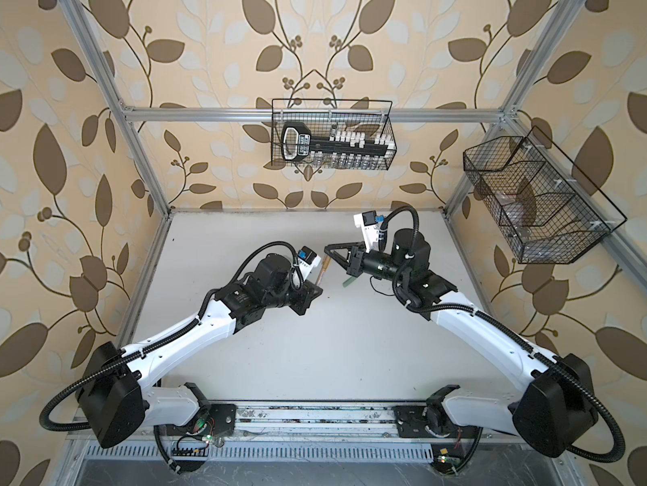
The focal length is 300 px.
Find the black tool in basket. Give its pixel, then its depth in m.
(297, 145), 0.854 m
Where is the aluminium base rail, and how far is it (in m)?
(280, 431), 0.738 m
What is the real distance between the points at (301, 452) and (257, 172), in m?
0.874
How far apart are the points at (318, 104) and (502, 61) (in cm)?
51.1
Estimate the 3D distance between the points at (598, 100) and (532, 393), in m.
0.683
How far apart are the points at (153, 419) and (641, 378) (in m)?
0.926
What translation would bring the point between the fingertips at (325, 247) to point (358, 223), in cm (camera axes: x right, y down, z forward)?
6.6, -5.4, -6.7
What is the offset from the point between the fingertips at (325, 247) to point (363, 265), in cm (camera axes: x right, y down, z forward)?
7.7, 4.0, -6.8
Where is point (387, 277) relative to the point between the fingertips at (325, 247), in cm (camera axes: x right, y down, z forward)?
12.3, 6.3, -9.0
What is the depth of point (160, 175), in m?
1.138
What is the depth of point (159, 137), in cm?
101.4
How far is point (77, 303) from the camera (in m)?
0.762
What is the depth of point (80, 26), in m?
0.747
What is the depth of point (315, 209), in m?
1.254
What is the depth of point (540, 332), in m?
0.818
